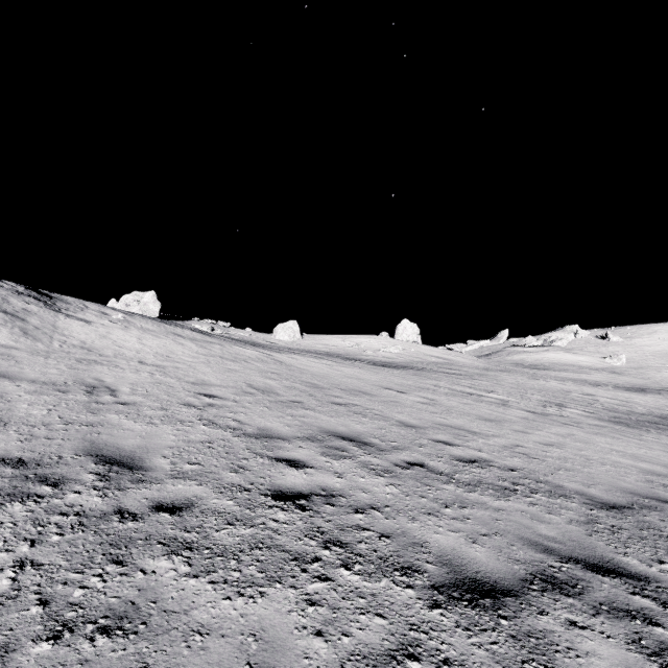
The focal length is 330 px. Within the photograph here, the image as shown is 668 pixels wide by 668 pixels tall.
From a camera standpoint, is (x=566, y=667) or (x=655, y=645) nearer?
(x=566, y=667)

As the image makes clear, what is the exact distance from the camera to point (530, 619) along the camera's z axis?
272 cm

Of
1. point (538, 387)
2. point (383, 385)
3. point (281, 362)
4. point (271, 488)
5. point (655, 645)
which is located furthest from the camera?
point (538, 387)

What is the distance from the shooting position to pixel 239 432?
20.4 feet

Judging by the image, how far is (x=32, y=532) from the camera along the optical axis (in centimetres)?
287

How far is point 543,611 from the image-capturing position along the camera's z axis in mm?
2834

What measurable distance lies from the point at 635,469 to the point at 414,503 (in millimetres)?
7354

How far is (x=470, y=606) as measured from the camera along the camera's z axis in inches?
109

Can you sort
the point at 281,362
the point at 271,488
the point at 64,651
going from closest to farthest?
the point at 64,651, the point at 271,488, the point at 281,362

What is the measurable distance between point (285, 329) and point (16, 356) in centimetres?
2936

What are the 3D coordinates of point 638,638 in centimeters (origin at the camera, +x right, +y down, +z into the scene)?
(243, 243, 267)

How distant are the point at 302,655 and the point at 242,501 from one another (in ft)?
6.48

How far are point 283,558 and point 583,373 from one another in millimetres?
67673

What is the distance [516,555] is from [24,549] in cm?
459

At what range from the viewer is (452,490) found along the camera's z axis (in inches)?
204

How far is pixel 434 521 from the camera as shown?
13.5 ft

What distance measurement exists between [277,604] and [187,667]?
2.31 ft

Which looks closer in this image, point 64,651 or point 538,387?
point 64,651

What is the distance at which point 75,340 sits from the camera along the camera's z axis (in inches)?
454

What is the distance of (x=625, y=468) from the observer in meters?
8.15

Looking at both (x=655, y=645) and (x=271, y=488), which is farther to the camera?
(x=271, y=488)

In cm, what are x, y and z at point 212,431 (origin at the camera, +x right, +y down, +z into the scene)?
(-220, 176, 604)

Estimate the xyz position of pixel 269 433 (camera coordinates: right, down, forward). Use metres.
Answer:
(-1.24, 1.92, 6.43)
